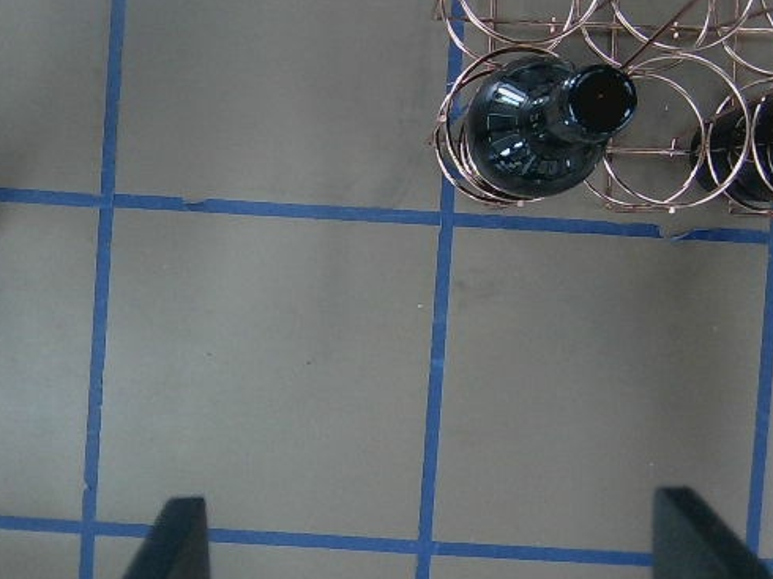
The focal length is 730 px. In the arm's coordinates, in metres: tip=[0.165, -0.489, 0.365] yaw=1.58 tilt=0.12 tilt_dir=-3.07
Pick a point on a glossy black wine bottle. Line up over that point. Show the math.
Glossy black wine bottle: at (537, 150)
Spot straight below the gripper: (394, 334)
Error right in the picture ≈ 0.065 m
Error up in the picture ≈ 0.105 m
Picture right, in the arm's axes = (cos(yaw), sin(yaw)) = (cos(1.58), sin(1.58)) = (-0.009, 1.000)
Picture up, in the arm's axes = (-sin(yaw), cos(yaw)) = (-1.000, -0.009)
Move = error right × picture right + error up × picture up = 0.065 × (-0.009, 1.000) + 0.105 × (-1.000, -0.009) = (-0.106, 0.064) m
Target = tip + move = (0.165, -0.489) + (-0.106, 0.064) = (0.059, -0.425) m
Distance to move = √((-0.106)² + 0.064²) = 0.124 m
Lined up before moving (within 0.02 m)? 0.124 ≥ 0.02, so no
